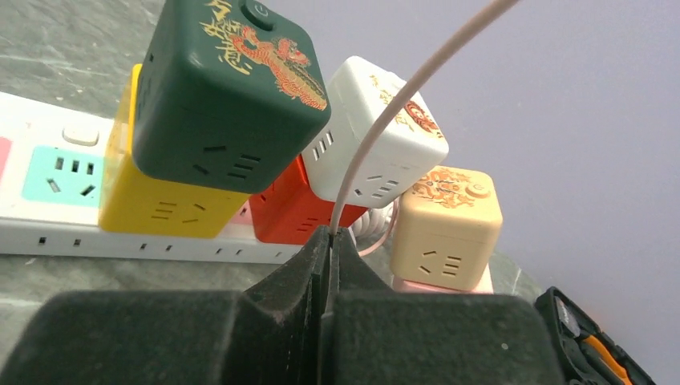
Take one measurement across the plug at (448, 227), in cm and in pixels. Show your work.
Actual span ≈ 5.5 cm
Endpoints: (398, 218), (497, 236)
Span in the image = sqrt((497 - 398)^2 + (236 - 218)^2) = 101 px
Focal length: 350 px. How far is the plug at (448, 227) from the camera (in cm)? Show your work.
Distance = focal length * actual span / span in the image = 350 * 5.5 / 101 = 19.1 cm
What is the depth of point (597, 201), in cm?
45.2
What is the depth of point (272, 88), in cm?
11.3
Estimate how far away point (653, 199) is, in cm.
42.7
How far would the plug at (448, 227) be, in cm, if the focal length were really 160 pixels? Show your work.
Distance = focal length * actual span / span in the image = 160 * 5.5 / 101 = 8.7 cm
